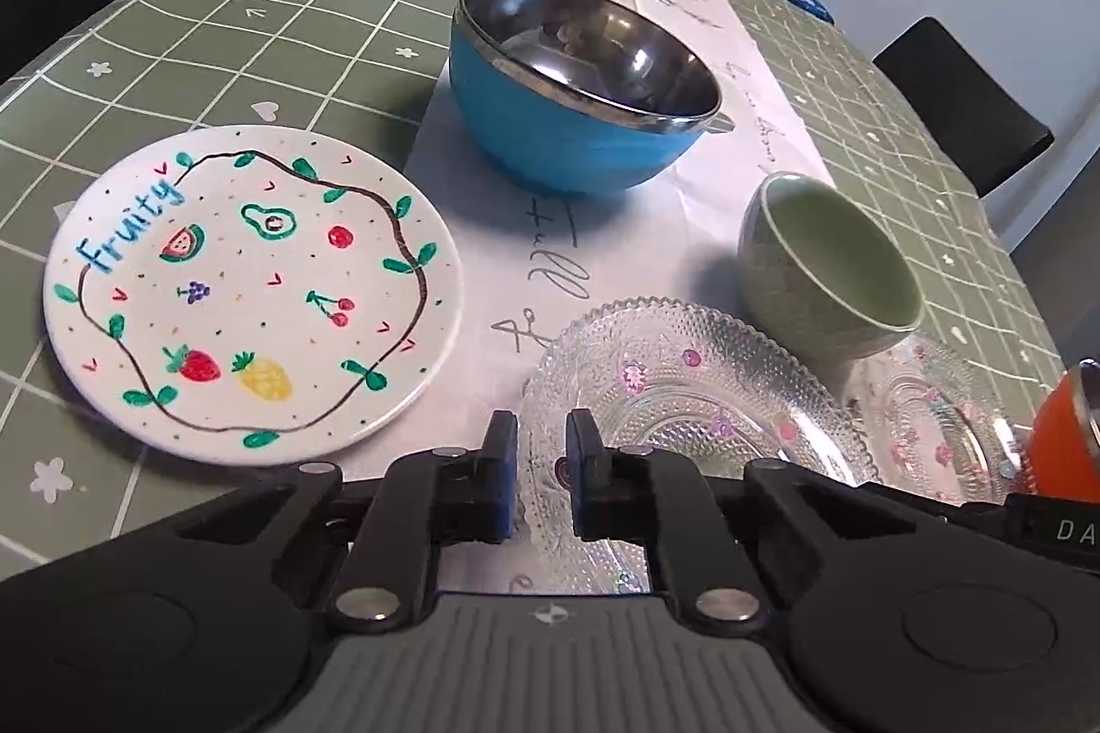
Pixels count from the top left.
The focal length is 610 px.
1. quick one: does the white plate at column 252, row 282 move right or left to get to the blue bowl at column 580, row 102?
Right.
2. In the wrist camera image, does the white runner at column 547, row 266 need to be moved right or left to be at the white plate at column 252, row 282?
Left.
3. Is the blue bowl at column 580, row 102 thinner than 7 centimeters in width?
No.
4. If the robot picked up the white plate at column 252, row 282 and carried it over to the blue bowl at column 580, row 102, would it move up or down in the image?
Up.
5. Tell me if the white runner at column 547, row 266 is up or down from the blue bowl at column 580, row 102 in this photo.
Down.
